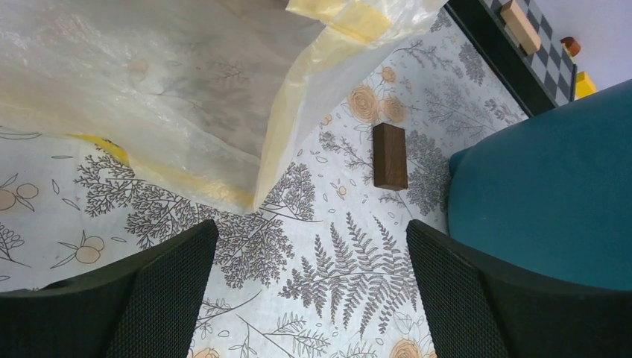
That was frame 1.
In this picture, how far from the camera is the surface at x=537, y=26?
49.1 cm
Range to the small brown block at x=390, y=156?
29.5 cm
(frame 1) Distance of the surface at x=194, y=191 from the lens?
20.7 cm
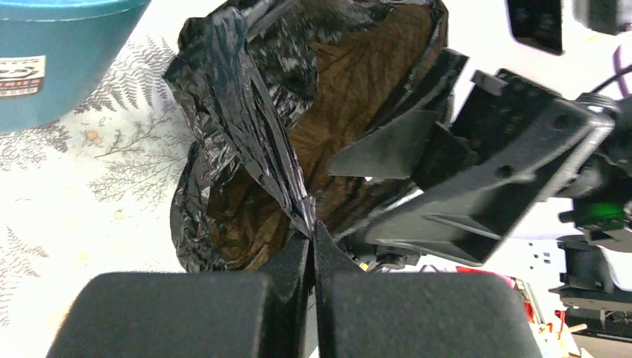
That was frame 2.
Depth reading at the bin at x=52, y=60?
17.7 cm
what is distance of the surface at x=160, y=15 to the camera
43.6 cm
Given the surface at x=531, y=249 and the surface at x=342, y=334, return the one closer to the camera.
The surface at x=342, y=334
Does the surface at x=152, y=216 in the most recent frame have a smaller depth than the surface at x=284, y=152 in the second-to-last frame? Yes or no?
No
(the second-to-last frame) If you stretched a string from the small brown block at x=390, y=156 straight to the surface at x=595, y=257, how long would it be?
16.4 cm
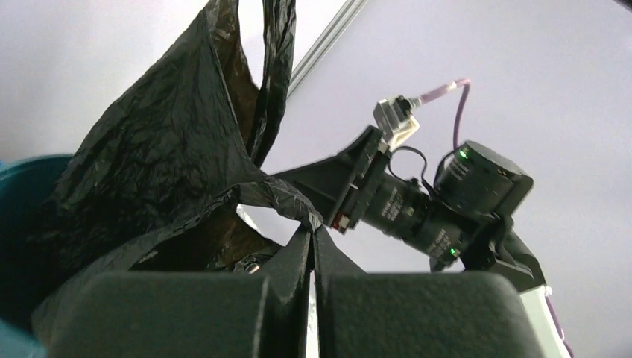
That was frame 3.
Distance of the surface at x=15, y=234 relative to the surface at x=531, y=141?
87.1 cm
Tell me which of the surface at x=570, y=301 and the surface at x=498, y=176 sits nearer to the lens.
The surface at x=498, y=176
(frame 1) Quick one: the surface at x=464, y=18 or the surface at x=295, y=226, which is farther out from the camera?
The surface at x=464, y=18
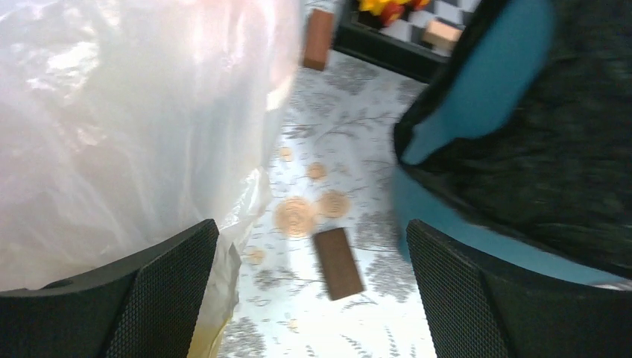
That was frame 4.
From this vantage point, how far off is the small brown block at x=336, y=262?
28.4 cm
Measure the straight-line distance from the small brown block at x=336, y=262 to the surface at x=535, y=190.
17.6 cm
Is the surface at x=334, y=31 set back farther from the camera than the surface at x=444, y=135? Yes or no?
Yes
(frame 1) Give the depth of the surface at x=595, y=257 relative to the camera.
21.5 cm
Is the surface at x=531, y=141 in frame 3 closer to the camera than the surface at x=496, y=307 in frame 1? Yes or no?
No
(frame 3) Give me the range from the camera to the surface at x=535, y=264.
31.7 cm
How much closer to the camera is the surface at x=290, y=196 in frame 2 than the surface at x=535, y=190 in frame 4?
2.1 cm
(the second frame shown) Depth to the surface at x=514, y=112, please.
18.5 cm
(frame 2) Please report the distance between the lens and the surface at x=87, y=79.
24.0 cm
